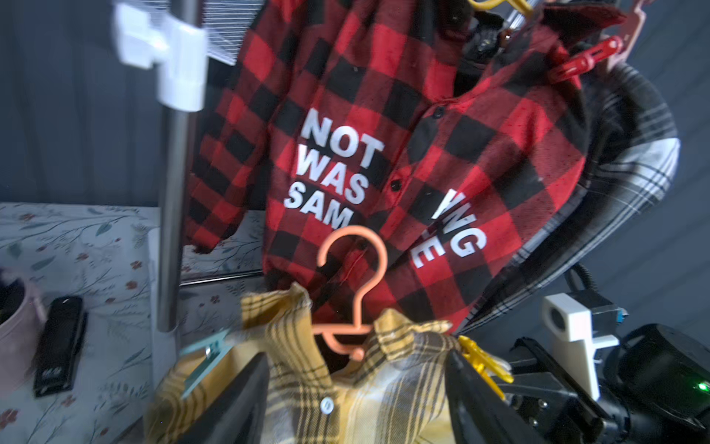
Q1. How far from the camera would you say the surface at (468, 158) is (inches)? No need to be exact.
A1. 10 in.

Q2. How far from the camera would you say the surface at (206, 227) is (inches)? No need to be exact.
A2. 18 in.

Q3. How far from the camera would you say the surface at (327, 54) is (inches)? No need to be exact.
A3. 11 in.

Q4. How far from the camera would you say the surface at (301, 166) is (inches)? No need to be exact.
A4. 13 in.

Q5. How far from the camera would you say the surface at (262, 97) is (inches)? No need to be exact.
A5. 13 in.

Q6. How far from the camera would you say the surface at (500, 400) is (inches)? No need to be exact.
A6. 3 in.

